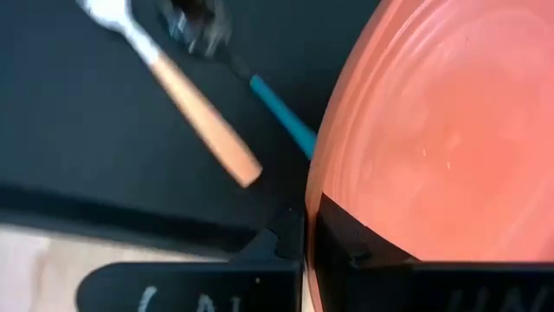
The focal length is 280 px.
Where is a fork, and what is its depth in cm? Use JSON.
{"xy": [110, 13], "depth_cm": 18.5}
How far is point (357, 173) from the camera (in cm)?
14.2
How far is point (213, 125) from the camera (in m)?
0.21
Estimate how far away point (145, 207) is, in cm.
20.5
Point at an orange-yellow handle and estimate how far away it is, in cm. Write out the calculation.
Pixel: (226, 144)
Opposite edges: (155, 60), (255, 180)
Size in pixels = √((255 − 155)² + (180 − 60)²) = 156 px
Real size ≈ 11.4 cm
Depth = focal length × real size / size in pixels = 280 × 11.4 / 156 = 20.5 cm
